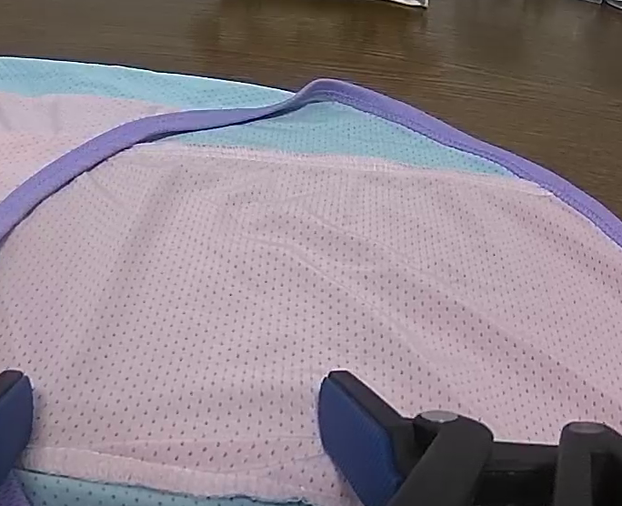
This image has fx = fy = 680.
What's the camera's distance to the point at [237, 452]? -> Its depth is about 15.7 cm.
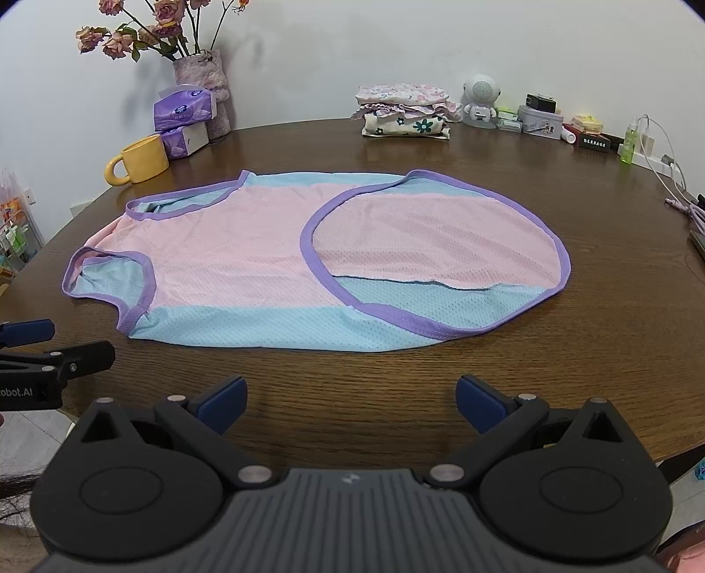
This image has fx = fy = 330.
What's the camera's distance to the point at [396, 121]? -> Its depth is about 54.6 cm.
